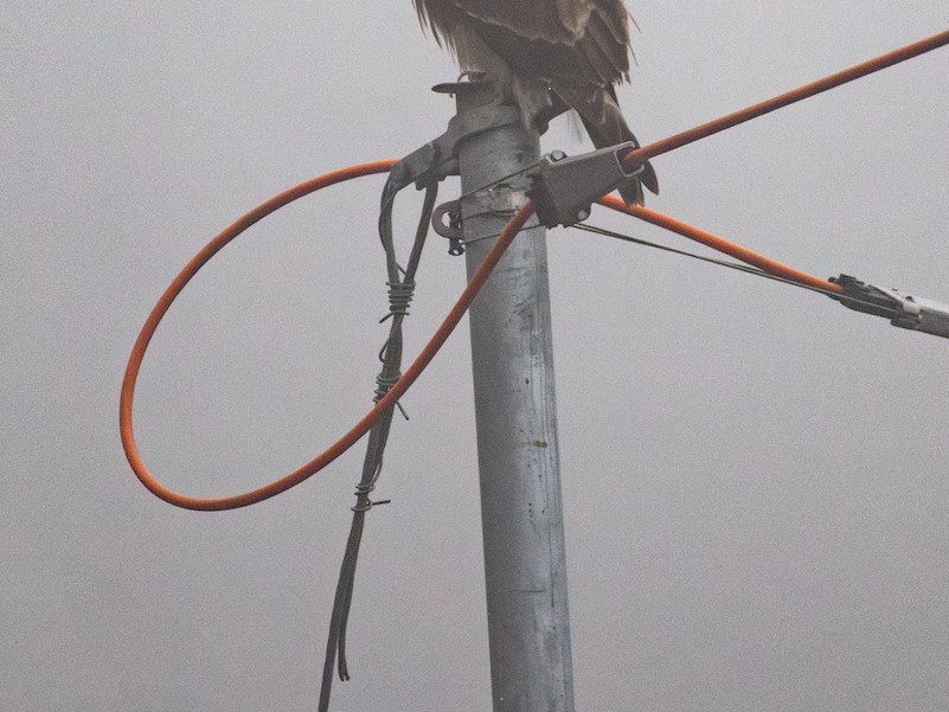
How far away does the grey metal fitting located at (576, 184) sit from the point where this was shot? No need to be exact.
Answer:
156 cm, roughly.
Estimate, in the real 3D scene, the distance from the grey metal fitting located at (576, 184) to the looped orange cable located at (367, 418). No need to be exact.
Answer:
Approximately 36 cm.
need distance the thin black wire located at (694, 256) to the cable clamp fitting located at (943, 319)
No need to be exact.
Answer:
Somewhere around 25 cm.
